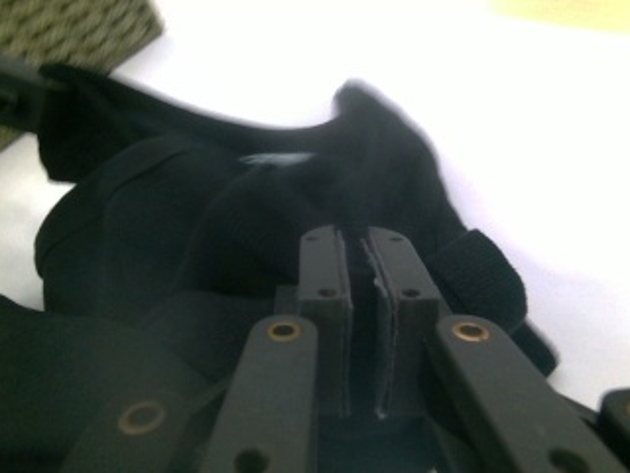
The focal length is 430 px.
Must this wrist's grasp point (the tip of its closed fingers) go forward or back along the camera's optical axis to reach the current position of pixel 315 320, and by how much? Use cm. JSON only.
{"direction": "back", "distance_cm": 3.4}

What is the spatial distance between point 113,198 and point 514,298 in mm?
151

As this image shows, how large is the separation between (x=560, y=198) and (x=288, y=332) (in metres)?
0.164

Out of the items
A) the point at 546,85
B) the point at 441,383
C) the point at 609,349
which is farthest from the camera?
the point at 546,85

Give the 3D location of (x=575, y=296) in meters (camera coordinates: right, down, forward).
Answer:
(0.098, 0.023, 0.161)

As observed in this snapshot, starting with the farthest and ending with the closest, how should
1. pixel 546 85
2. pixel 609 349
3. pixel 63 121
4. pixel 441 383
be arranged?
pixel 546 85, pixel 63 121, pixel 609 349, pixel 441 383

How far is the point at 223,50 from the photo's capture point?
12.64 inches

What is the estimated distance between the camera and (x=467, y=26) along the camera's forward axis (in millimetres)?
276

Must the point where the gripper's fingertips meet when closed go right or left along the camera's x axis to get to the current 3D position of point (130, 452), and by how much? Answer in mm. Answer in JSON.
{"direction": "left", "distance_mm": 30}

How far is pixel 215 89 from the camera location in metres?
0.291

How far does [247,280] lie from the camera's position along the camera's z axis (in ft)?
0.449

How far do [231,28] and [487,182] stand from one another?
0.806 ft

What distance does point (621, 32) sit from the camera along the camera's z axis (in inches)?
10.80

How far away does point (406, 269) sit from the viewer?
3.43 inches

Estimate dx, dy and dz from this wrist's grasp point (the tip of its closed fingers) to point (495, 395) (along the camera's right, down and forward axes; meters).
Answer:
(0.016, 0.015, -0.056)

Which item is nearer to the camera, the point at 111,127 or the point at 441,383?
the point at 441,383

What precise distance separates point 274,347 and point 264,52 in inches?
11.18

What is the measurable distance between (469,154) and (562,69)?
0.082 metres

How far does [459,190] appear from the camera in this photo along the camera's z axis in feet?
0.658

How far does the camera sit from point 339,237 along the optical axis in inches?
4.37

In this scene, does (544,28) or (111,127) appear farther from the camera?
(544,28)

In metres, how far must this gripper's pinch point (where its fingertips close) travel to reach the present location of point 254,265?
0.036

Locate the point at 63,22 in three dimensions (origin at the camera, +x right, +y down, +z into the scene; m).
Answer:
(-0.176, -0.150, 0.297)

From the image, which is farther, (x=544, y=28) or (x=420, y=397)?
(x=544, y=28)

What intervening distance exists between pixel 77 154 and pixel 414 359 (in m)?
0.178

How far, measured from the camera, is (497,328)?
71 millimetres

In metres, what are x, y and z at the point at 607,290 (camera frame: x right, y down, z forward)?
(0.110, 0.020, 0.160)
